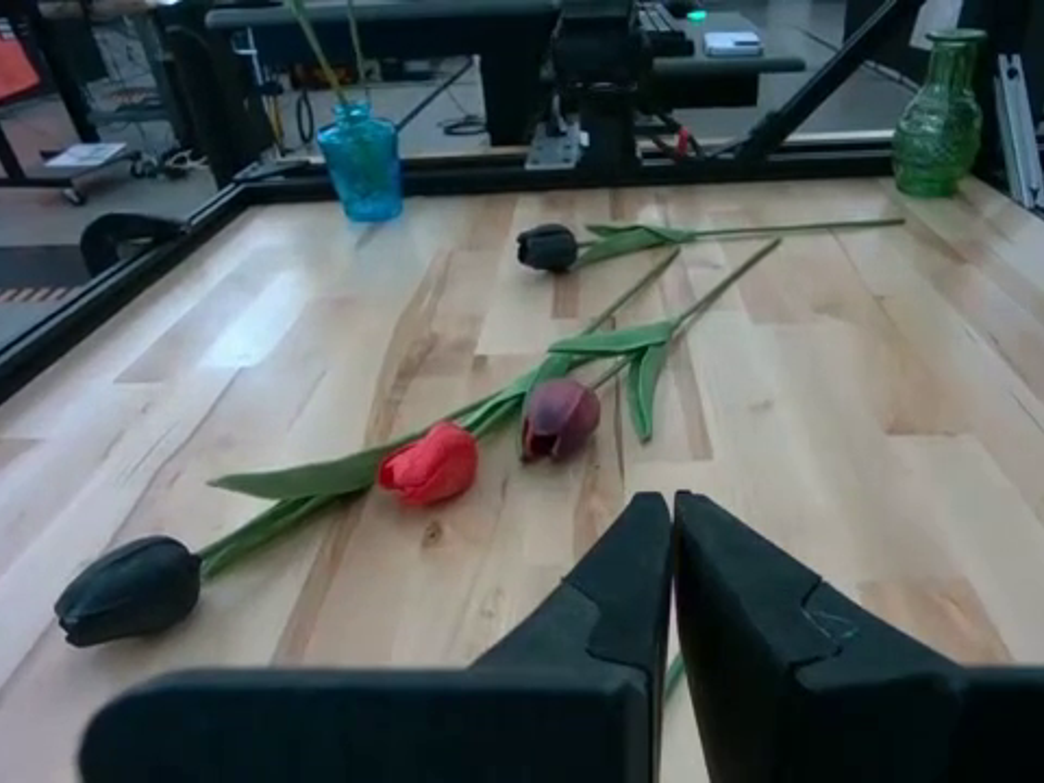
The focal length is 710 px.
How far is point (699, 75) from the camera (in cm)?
97.2
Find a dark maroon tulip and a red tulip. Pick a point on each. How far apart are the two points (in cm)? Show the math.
Dark maroon tulip: at (560, 418), depth ≈ 34.0 cm
Red tulip: at (431, 462), depth ≈ 31.3 cm
Difference in the image plane ≈ 5.8 cm
Depth difference = 34.0 − 31.3 = 2.7 cm
Total distance = √(difference in the image plane² + depth difference²) = √(5.8² + 2.7²) = 6.4 cm
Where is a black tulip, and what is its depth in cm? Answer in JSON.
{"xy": [129, 588], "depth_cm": 25.2}
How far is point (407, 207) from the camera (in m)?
0.683
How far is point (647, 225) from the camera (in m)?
0.591
